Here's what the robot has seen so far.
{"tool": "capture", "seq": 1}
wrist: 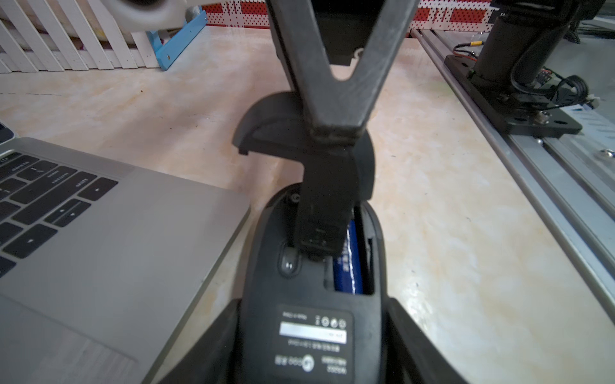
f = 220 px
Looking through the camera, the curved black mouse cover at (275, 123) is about 7.0 centimeters away.
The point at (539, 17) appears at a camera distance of 19.5 centimeters.
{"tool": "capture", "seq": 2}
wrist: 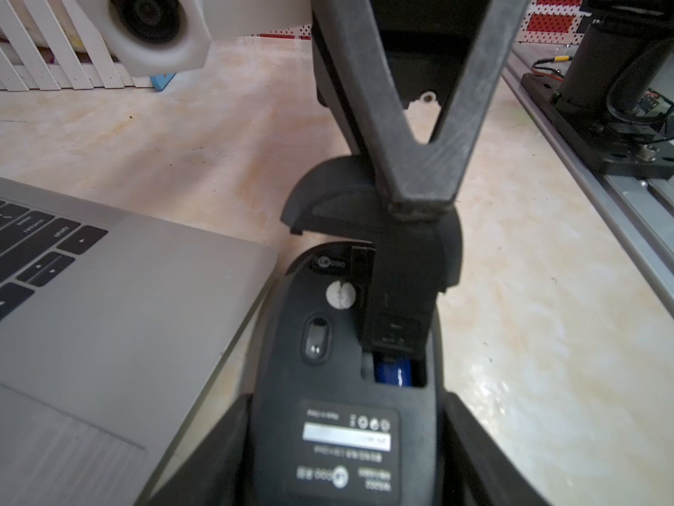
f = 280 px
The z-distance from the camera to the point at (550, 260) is 14.9 centimeters.
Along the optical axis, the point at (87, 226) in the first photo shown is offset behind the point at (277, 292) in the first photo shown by 4.0 centimeters.
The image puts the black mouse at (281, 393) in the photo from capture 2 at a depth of 7.8 centimeters.
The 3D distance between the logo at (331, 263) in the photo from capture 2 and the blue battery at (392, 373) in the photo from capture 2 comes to 4.0 centimeters.
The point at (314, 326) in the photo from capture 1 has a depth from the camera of 7.2 centimeters.
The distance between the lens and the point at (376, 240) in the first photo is 9.3 centimeters.
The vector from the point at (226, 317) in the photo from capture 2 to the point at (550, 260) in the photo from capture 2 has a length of 16.3 centimeters.
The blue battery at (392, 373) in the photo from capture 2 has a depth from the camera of 8.1 centimeters.
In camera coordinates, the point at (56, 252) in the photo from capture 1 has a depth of 10.9 centimeters.
